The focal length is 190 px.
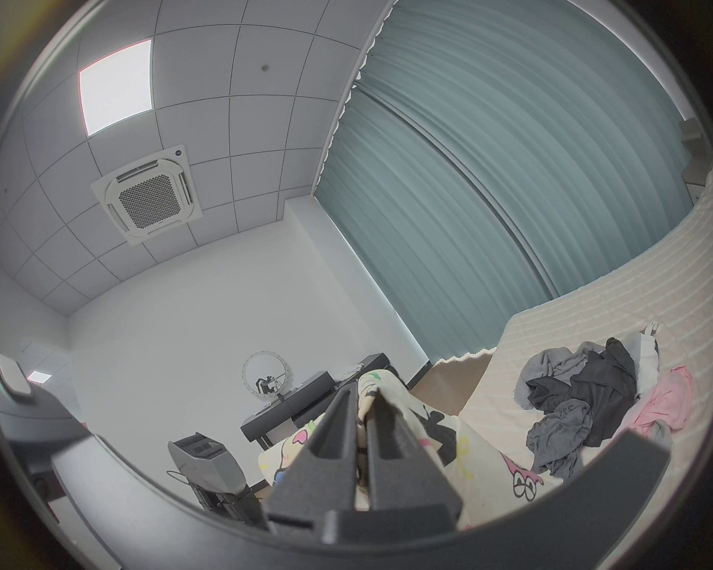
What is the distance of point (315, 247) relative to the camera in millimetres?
2371

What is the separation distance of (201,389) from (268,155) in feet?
8.568

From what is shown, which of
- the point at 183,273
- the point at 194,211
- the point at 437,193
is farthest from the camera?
the point at 183,273

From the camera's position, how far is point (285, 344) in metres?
2.097

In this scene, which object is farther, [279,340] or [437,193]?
[279,340]

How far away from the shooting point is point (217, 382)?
5.383ft

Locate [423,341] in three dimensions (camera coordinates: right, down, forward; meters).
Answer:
(0.838, 0.704, 2.256)

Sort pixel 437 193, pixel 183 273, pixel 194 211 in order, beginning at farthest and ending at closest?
pixel 183 273
pixel 194 211
pixel 437 193

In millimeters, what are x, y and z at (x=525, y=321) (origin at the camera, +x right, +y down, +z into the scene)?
(1014, 216, 908)

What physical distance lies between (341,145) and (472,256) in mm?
1837

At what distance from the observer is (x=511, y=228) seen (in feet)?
3.493

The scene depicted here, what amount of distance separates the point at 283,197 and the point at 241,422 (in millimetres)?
2826

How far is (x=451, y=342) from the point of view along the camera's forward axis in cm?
191.7

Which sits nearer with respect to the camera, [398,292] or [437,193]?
[437,193]

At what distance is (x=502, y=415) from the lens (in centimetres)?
49.7

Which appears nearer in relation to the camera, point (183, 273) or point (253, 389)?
point (253, 389)

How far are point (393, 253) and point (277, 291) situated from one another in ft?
4.884

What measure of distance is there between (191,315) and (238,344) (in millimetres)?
686

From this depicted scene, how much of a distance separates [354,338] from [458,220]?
1814 mm

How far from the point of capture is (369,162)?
175.3 centimetres

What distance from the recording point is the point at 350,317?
2.351 meters

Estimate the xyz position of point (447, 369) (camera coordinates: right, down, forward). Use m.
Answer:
(1.029, 0.945, 1.927)

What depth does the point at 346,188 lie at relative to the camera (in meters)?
2.176
